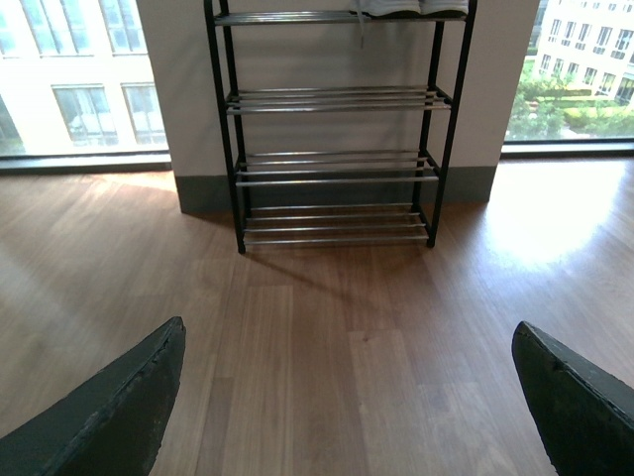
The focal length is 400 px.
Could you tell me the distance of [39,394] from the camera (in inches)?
26.15

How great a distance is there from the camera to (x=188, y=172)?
1.147 meters

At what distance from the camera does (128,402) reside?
73mm

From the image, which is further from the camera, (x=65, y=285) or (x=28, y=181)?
(x=28, y=181)

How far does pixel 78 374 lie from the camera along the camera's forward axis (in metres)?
0.696

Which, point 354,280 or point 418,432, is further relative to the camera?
point 354,280

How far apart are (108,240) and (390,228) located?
30.35 inches

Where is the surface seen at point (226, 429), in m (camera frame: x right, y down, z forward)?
(-0.141, 0.292, 0.613)

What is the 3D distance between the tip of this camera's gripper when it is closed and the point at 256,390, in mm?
625

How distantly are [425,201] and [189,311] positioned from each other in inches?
30.51

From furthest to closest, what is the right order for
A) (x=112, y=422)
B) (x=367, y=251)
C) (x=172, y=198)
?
(x=172, y=198)
(x=367, y=251)
(x=112, y=422)

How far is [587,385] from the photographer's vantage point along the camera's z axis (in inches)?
2.94

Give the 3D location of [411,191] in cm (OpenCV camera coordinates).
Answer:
(29.3, -15.7, 122.2)

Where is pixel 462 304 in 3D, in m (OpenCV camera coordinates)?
(0.310, 0.132, 0.839)

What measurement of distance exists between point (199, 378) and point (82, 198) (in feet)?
2.887

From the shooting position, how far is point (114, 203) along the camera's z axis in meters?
1.238

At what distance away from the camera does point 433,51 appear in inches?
37.99

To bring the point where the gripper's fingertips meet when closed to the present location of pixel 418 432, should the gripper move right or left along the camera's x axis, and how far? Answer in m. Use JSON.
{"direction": "right", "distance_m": 0.149}

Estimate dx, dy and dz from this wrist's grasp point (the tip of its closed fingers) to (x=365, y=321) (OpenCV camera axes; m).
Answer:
(0.090, 0.137, 0.699)

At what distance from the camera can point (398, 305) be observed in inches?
32.96

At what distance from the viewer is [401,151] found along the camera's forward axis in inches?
45.13

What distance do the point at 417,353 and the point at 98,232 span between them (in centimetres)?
90.2

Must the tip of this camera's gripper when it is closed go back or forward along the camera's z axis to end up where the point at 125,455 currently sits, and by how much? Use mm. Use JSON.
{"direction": "back", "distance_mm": 28}

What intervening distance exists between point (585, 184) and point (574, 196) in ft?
0.416

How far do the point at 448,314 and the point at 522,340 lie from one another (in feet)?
2.500

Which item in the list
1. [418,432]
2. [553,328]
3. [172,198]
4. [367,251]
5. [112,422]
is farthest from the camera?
[172,198]

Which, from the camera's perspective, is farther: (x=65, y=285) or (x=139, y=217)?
(x=139, y=217)
